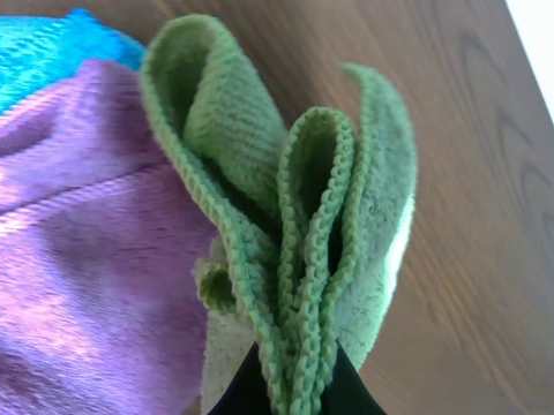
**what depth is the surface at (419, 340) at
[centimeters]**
39.1 cm.

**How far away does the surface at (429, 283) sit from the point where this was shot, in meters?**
0.392 m or so.

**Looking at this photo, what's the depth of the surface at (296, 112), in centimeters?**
I'd estimate 28.5 cm.

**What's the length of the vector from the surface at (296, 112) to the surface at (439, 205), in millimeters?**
Roughly 202 mm.

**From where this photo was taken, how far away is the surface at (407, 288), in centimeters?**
Roughly 37.4 cm from the viewpoint.

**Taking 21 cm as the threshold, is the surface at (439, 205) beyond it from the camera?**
yes

